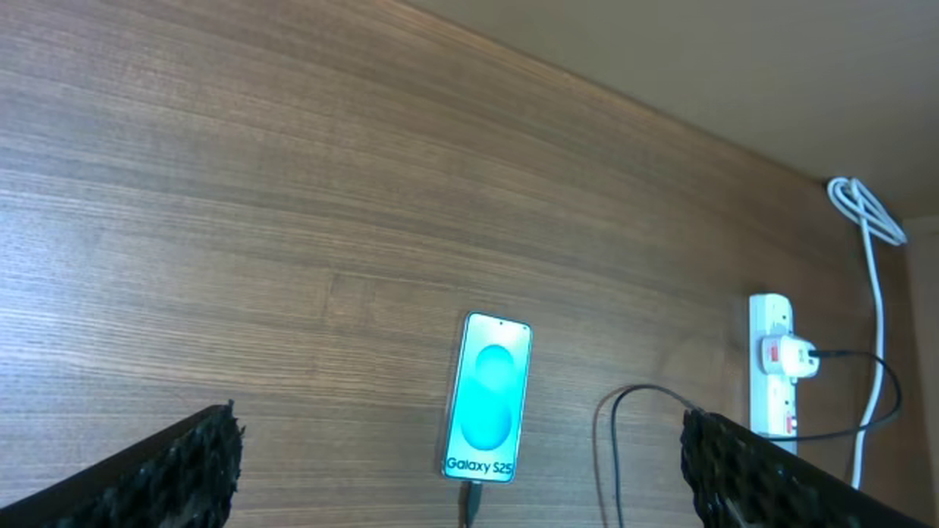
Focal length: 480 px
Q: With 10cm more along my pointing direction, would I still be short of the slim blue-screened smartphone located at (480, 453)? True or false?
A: True
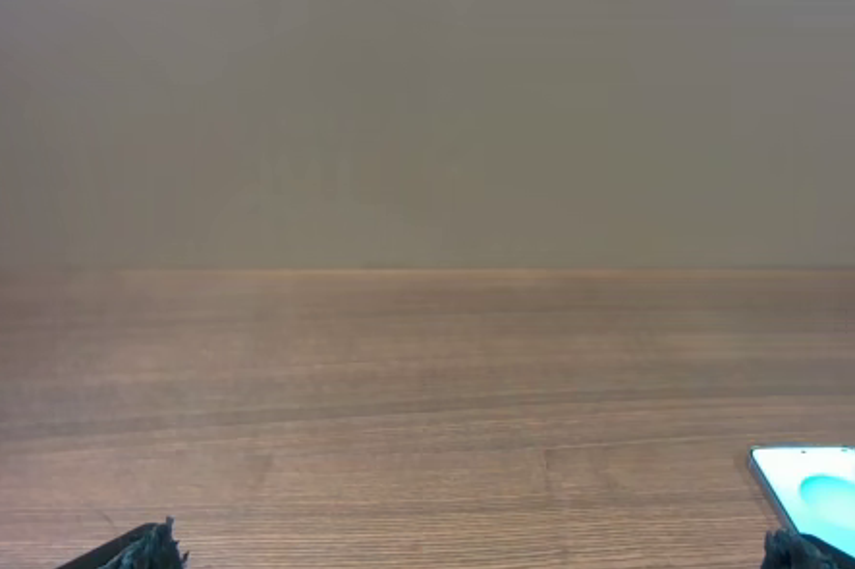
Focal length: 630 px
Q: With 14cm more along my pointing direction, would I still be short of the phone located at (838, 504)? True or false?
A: True
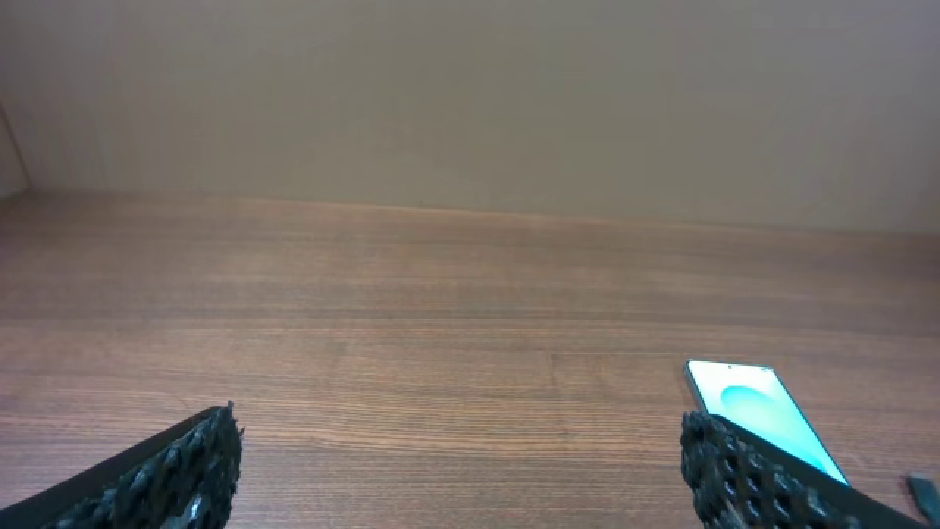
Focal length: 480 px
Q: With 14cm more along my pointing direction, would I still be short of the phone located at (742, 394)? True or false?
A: True
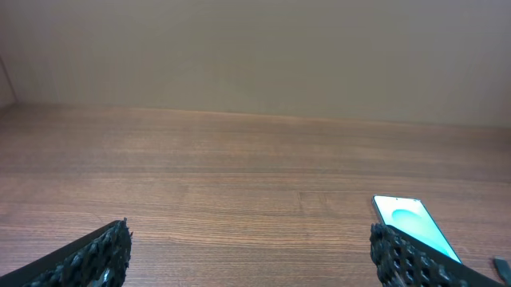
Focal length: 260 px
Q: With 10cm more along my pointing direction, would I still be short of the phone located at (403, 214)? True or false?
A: True
